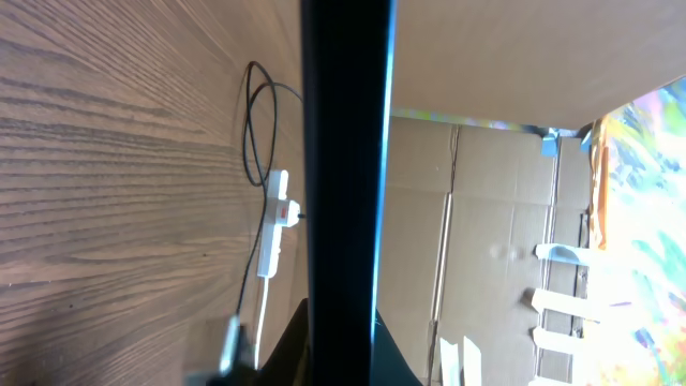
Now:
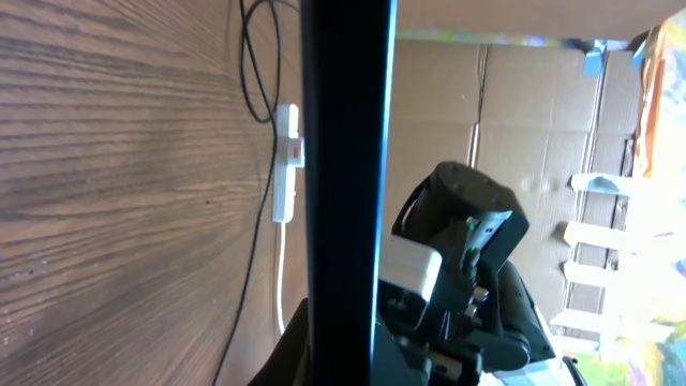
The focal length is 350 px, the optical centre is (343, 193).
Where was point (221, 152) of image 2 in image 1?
[220, 211]
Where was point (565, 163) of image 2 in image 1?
[529, 233]
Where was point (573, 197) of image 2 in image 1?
[538, 265]
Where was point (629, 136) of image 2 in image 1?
[584, 211]
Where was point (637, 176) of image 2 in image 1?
[593, 248]
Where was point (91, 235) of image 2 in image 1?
[115, 278]
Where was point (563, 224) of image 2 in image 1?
[530, 291]
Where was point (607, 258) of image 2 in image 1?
[572, 326]
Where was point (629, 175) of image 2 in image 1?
[586, 246]
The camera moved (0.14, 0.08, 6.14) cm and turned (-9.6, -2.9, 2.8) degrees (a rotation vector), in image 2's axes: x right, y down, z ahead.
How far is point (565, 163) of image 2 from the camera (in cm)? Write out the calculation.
Same point in image 1: (529, 233)
Lens distortion: small
Corrected for the turn = (529, 233) rotated by (9.6, 2.9, -2.8) degrees = (552, 165)
Shift in x = 552 − 565 = -13 px
Pixels from centre = 552 − 343 = 209 px
Depth = (focal length × move right − pixels from centre × move ahead) / shift = (350 × 0.14 − 209 × 6.14) / (-13) = (49 − 1283.26) / (-13) = -1234.26 / (-13) = 94.9 cm
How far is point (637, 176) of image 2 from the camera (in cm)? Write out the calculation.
Same point in image 1: (593, 248)
Lens distortion: small
Corrected for the turn = (593, 248) rotated by (9.6, 2.9, -2.8) degrees = (619, 177)
Shift in x = 619 − 637 = -18 px
Pixels from centre = 619 − 343 = 276 px
Depth = (focal length × move right − pixels from centre × move ahead) / shift = (350 × 0.14 − 276 × 6.14) / (-18) = (49 − 1694.64) / (-18) = -1645.64 / (-18) = 91.4 cm
